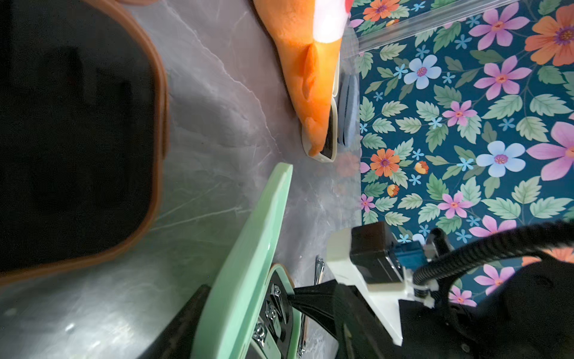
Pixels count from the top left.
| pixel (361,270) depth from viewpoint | 14.0 centimeters |
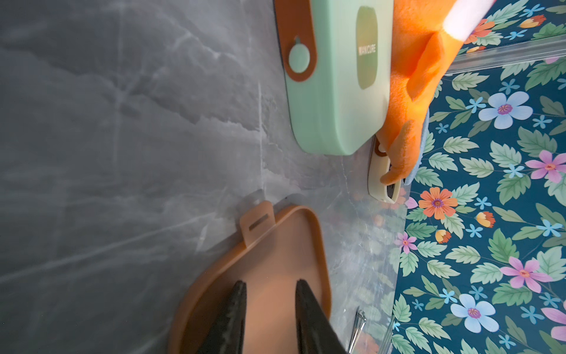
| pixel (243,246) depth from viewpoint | 9.2 centimeters |
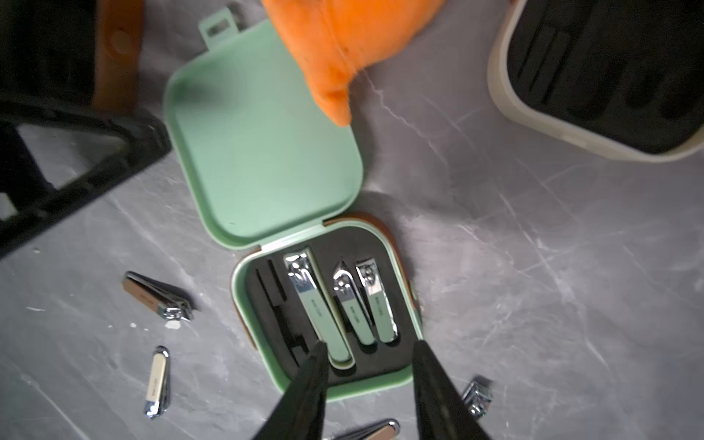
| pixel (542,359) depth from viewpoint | 16.2 centimeters |
